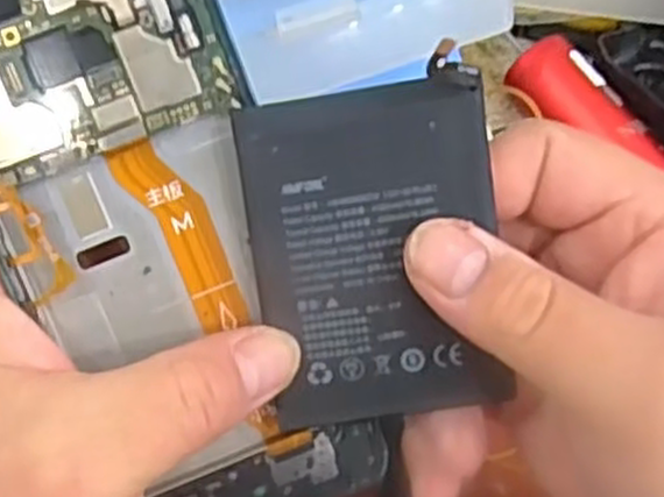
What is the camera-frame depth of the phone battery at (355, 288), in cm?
22.4
